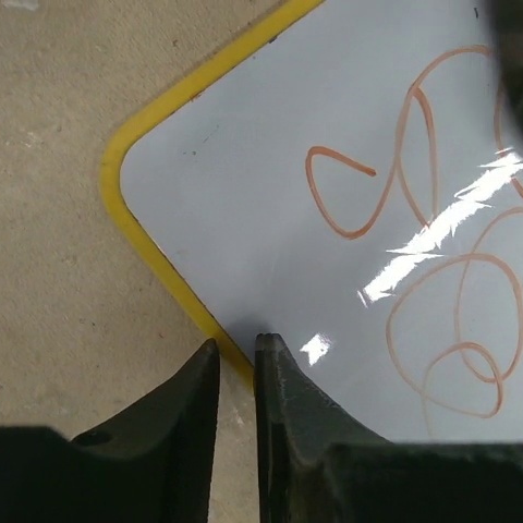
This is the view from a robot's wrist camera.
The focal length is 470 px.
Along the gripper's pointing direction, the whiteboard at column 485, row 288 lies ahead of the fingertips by 1.7 centimetres.
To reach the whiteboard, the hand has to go right.
